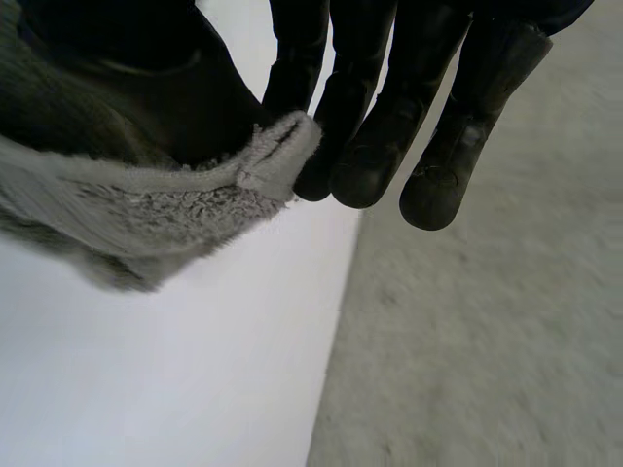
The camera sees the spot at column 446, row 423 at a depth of 49.8 centimetres.
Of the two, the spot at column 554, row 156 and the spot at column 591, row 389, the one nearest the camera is the spot at column 591, row 389.
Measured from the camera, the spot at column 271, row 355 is 44.1 centimetres away.
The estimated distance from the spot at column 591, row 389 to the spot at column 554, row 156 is 31.5 centimetres.
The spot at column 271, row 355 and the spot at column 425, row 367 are 22.8 centimetres apart.
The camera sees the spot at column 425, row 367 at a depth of 52.9 centimetres.
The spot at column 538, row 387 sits 47.1 centimetres from the camera.
